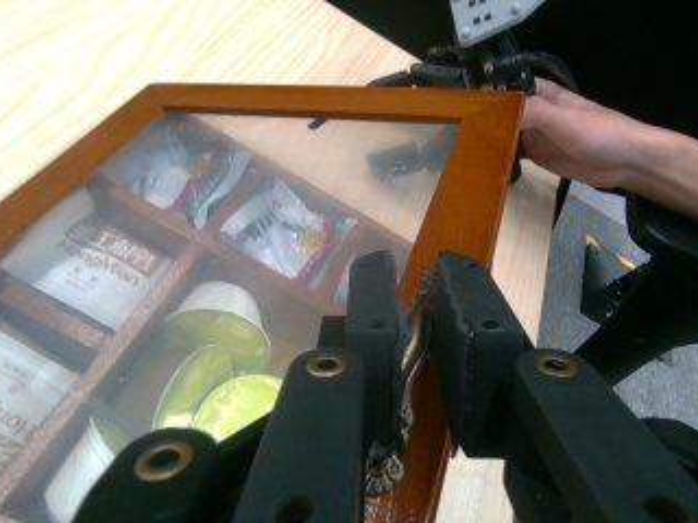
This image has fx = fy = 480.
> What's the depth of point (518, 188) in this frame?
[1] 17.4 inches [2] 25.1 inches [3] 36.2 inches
[1]
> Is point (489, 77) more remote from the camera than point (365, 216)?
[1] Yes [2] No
[1]
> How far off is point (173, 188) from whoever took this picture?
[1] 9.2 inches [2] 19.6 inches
[1]
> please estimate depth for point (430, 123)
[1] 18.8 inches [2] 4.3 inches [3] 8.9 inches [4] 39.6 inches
[3]
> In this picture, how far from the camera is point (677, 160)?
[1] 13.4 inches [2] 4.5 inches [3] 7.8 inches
[1]
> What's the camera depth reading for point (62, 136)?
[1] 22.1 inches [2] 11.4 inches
[2]
